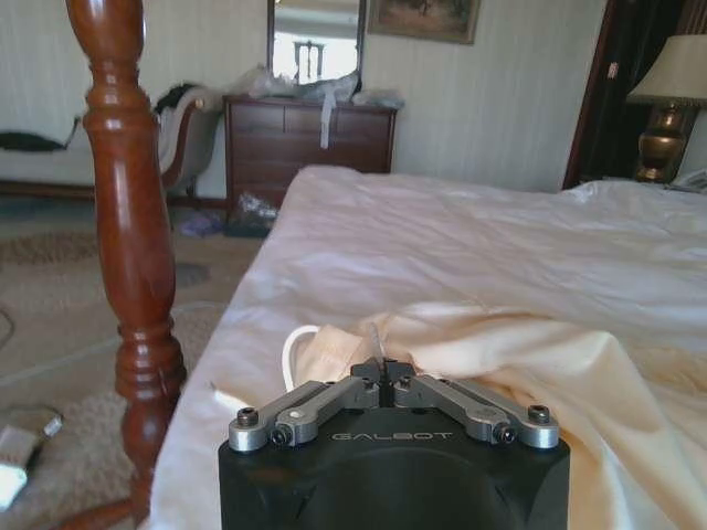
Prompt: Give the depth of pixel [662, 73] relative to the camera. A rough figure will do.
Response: 7 ft

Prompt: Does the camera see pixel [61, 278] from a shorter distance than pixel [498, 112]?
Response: yes

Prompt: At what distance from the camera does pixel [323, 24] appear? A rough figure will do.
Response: 10 ft

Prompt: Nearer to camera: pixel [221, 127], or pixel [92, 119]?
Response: pixel [92, 119]

